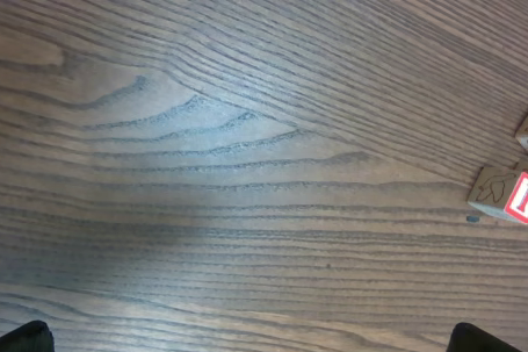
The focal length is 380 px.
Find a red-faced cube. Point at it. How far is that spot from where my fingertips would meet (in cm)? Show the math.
Where the fingertips would meet: pixel (241, 343), depth ~ 9.5 cm
Red-faced cube: pixel (506, 195), depth ~ 25.7 cm
Forward = object depth - fingertip depth = 25.7 - 9.5 = 16.2 cm
Right of the fingertips ~ 18.1 cm
Down from the fingertips ~ -4.4 cm
Straight-line distance = sqrt(forward**2 + right**2 + down**2) = sqrt(16.2**2 + 18.1**2 + (-4.4)**2) = 24.7 cm
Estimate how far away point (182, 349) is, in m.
0.235
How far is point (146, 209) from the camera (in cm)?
20.9
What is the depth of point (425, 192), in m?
0.269
